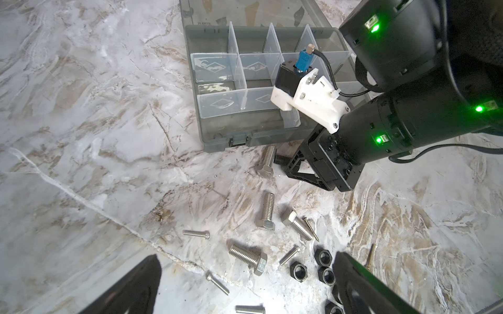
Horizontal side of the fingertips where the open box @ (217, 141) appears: left
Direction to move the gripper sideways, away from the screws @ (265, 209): left.
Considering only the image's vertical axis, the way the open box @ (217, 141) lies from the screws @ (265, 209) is up.
